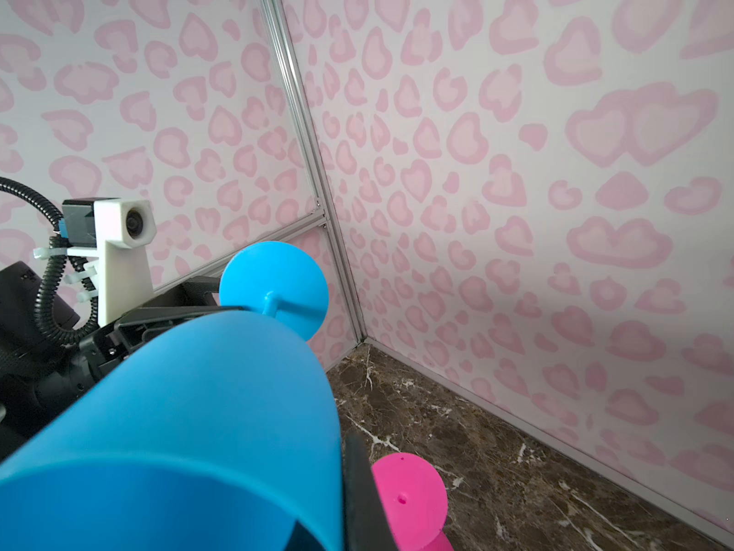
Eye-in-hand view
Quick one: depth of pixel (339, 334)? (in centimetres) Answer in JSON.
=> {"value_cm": 97.1}
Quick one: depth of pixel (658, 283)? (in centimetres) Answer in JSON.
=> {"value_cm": 41.2}
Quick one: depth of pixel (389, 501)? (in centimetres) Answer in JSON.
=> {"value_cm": 27.2}
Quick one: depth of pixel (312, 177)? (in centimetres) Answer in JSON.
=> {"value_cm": 78.8}
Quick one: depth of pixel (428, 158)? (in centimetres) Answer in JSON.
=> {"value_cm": 56.6}
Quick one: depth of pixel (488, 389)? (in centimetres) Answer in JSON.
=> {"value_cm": 70.2}
